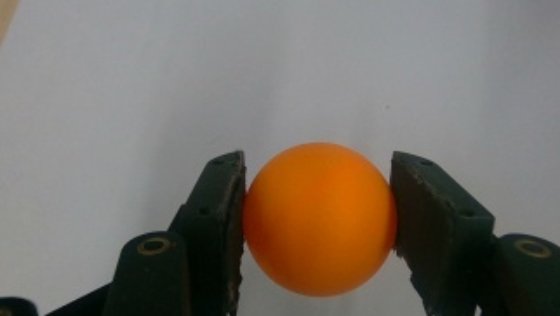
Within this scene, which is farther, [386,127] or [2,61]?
[2,61]

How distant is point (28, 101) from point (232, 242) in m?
0.232

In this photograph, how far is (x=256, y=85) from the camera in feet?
0.692

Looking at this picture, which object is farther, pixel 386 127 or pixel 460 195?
pixel 386 127

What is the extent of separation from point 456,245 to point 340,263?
0.075 ft

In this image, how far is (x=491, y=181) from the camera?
16.8 cm

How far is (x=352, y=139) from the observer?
18.8 centimetres

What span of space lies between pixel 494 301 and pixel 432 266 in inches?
0.49

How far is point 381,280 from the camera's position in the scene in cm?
16.5

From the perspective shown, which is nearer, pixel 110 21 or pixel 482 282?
pixel 482 282

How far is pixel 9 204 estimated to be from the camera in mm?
223

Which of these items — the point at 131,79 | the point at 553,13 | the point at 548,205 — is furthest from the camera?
the point at 131,79

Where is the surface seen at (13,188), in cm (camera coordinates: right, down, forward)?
(-16.0, 1.8, 22.6)

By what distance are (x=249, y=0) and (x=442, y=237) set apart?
202mm

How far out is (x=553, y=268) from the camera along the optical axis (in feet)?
0.199

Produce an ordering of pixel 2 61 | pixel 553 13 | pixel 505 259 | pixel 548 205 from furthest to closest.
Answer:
pixel 2 61 → pixel 553 13 → pixel 548 205 → pixel 505 259

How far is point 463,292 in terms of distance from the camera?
7.2 centimetres

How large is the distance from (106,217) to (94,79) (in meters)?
0.092

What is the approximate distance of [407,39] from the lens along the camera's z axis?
199 millimetres

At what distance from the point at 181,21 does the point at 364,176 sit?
194 millimetres

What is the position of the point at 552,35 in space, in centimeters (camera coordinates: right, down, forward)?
(13.4, -6.0, 18.2)

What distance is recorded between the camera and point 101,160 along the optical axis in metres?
0.219

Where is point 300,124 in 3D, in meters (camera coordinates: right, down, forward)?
(0.011, -0.018, 0.198)
